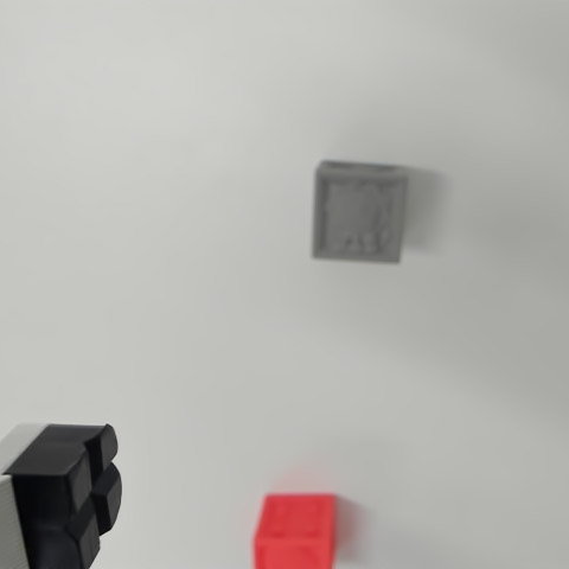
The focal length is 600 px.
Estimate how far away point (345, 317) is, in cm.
42.7
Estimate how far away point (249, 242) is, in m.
0.412
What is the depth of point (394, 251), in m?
0.364
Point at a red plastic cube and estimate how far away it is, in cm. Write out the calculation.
Location: (294, 538)
Opposite edges: (257, 531), (333, 531)
Apparent size = 333 - 257 = 76 px
Real size ≈ 5.4 cm
Depth = focal length · real size / apparent size = 600 · 5.4 / 76 = 42.6 cm
